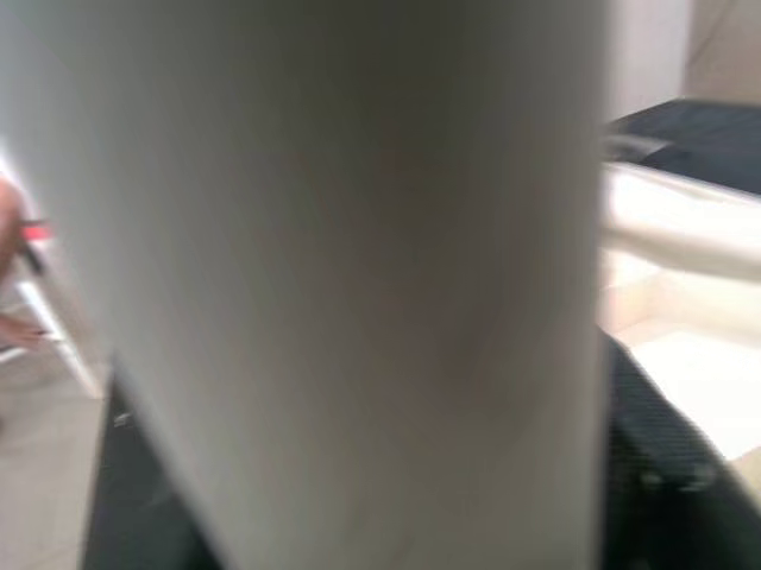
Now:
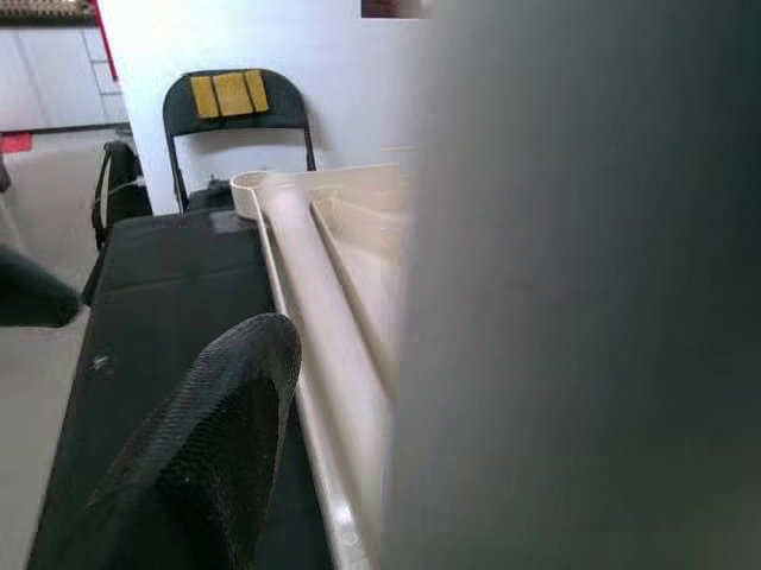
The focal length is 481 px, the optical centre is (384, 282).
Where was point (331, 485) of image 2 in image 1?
hidden
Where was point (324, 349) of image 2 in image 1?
hidden
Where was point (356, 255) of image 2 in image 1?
hidden
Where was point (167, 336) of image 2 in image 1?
hidden
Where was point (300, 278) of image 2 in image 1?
hidden
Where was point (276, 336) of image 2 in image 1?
on the gripper
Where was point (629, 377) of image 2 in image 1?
on the gripper
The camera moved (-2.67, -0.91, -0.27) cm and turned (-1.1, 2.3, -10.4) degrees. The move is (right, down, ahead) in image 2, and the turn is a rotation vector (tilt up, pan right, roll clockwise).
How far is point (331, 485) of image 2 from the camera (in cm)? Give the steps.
Match in image 1: hidden, so can't triangulate
Depth by eye ≈ 18.6 cm
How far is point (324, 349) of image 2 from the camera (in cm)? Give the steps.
Match in image 1: hidden, so can't triangulate
Depth by eye ≈ 25.6 cm
